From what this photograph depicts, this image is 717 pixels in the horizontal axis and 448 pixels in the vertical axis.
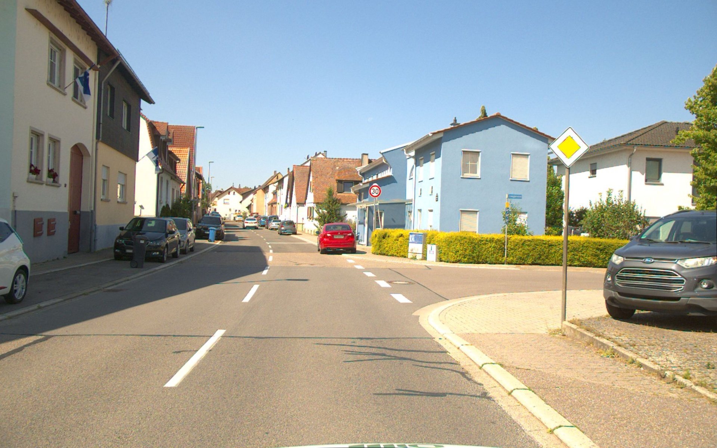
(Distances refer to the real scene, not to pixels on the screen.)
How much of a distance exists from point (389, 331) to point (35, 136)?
530 inches

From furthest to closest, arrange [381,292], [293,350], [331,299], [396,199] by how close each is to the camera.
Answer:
[396,199] → [381,292] → [331,299] → [293,350]

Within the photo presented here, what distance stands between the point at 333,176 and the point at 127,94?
35234 millimetres

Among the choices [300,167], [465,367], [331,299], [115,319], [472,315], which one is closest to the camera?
[465,367]

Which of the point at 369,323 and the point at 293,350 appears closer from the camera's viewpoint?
the point at 293,350

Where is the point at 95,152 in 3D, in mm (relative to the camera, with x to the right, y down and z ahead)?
(-10055, -2414, 22536)

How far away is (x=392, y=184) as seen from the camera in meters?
39.5

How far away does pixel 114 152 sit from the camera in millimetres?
26326

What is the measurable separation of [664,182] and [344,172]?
36240mm

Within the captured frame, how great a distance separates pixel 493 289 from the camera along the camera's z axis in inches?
614

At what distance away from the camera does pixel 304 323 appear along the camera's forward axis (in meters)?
9.24

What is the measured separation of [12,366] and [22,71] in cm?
1179

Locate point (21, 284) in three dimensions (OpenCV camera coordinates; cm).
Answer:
(-587, 104, 1030)

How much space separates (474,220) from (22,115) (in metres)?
20.1

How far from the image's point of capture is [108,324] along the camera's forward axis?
29.6 feet

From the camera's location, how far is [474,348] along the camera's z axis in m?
7.32

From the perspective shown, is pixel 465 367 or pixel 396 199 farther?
pixel 396 199

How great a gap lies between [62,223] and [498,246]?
15826 mm

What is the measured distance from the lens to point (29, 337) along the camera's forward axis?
7816 millimetres

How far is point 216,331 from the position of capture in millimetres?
8473

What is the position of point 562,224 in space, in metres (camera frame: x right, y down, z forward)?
(12.77, 0.25, 38.77)

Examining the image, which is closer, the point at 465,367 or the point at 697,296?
the point at 465,367

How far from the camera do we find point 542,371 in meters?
6.38
